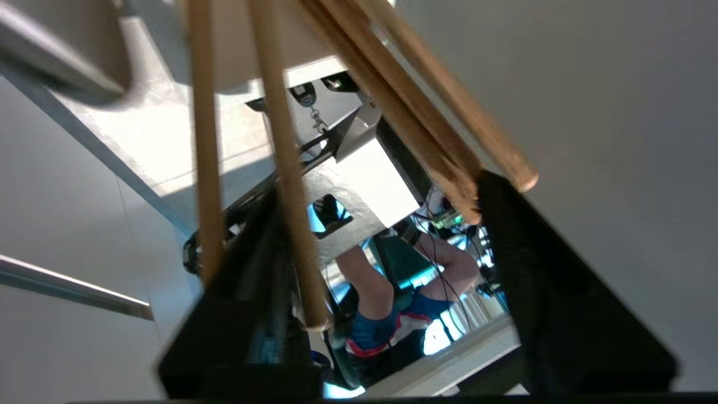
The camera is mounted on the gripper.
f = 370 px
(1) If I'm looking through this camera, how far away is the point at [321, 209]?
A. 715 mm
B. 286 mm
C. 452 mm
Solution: C
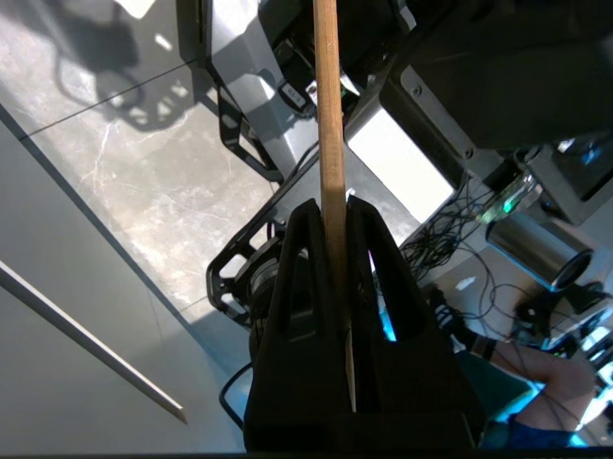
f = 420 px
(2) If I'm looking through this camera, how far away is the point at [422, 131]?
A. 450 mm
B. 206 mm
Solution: A
